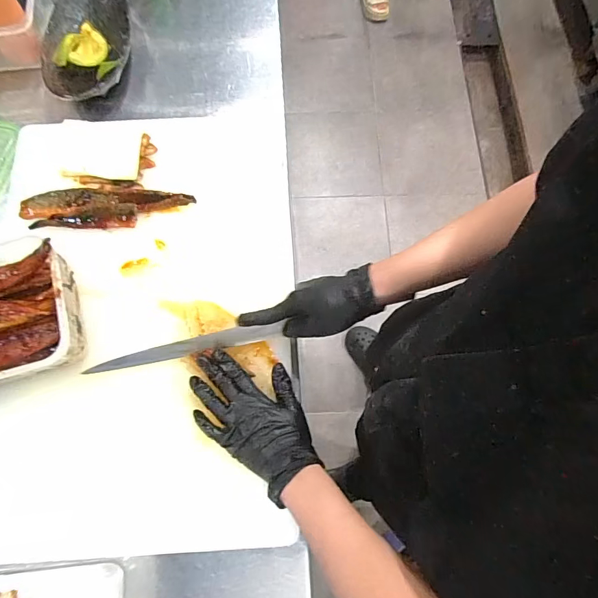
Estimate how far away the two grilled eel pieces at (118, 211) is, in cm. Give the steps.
Opposite edges: (24, 200), (195, 202)
Actual size: about 24.5 cm
Apparent size = sqrt((195 - 24)^2 + (202 - 200)^2) = 171 px
Focal length: about 400 px
Distance = focal length * actual size / apparent size = 400 * 24.5 / 171 = 57.3 cm
